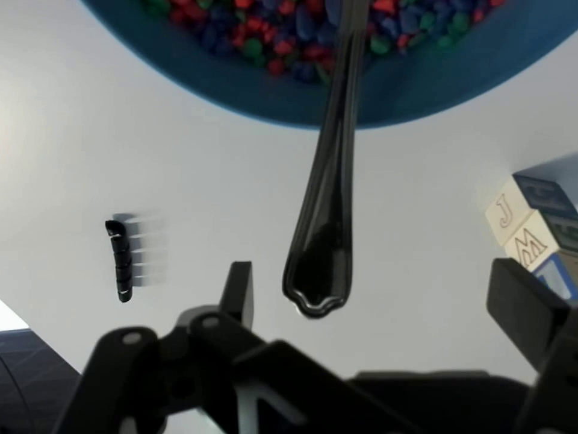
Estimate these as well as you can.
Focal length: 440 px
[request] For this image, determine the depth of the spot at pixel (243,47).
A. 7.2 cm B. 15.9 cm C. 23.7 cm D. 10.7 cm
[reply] B. 15.9 cm
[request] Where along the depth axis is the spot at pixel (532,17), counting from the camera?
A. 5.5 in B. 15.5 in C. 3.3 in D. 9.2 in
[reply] A. 5.5 in
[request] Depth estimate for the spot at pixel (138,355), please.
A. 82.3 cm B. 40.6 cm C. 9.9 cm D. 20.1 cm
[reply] C. 9.9 cm
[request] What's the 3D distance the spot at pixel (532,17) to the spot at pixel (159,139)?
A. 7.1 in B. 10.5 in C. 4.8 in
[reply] A. 7.1 in
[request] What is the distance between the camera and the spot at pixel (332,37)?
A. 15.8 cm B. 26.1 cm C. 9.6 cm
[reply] A. 15.8 cm
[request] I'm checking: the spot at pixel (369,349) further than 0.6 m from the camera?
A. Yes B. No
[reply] B. No
